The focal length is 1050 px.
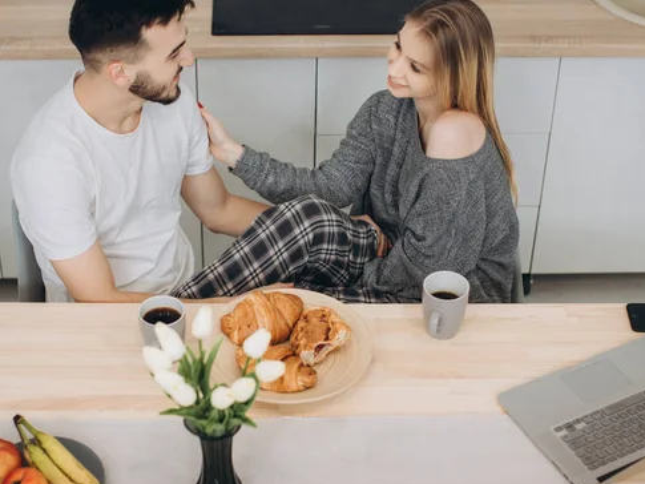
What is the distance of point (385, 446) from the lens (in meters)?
1.53

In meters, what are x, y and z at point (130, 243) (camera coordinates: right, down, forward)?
(-0.40, 0.00, 2.17)

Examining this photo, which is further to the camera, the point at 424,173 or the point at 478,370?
the point at 424,173

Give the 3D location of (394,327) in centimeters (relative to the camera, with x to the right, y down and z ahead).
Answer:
(12, 14, 173)

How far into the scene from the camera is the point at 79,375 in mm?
1622

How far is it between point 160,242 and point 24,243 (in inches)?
13.1

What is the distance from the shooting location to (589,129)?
2.76 meters

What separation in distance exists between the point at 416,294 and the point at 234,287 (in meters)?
0.37

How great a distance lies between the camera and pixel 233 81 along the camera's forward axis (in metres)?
2.65

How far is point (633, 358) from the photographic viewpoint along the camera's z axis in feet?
5.55

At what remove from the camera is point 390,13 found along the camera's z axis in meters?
2.68

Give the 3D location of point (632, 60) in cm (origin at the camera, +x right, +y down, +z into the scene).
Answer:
(77, -45, 263)

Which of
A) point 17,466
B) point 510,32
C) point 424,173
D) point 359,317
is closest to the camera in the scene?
point 17,466

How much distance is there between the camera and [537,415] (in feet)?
5.19

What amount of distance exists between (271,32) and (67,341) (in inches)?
46.0

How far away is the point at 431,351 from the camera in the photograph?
1683 millimetres

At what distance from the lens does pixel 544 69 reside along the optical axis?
8.64 ft

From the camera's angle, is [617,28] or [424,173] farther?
[617,28]

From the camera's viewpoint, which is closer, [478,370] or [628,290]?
[478,370]

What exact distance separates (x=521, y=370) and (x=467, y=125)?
577 mm

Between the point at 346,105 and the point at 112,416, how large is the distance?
1339 mm

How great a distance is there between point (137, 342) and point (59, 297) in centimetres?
49

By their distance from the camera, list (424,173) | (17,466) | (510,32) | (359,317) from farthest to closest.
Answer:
(510,32)
(424,173)
(359,317)
(17,466)
